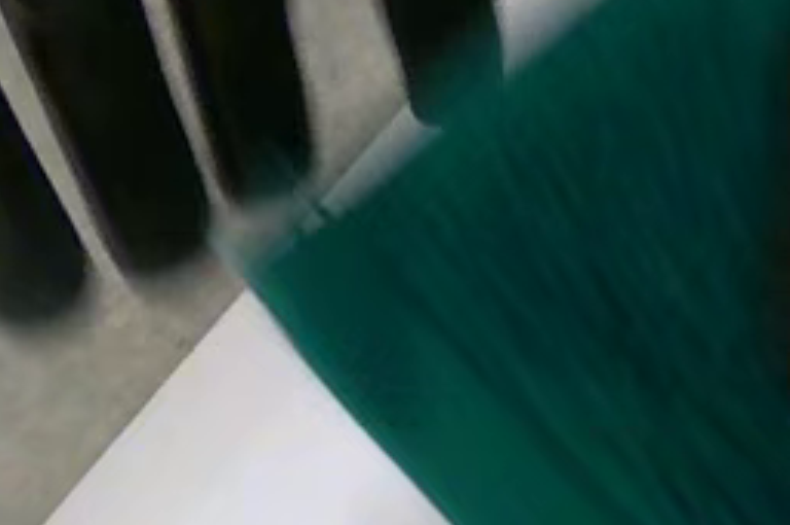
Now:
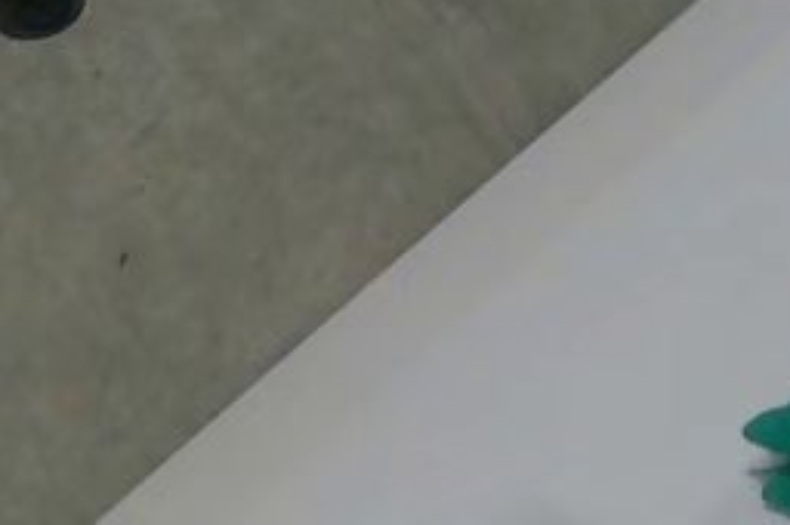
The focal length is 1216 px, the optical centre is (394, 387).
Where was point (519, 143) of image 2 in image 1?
out of view
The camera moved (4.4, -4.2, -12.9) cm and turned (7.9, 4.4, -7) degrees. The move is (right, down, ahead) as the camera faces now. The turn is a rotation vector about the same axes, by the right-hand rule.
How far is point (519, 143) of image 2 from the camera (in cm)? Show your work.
Same point in image 1: out of view, so can't triangulate
Estimated depth: about 70.1 cm
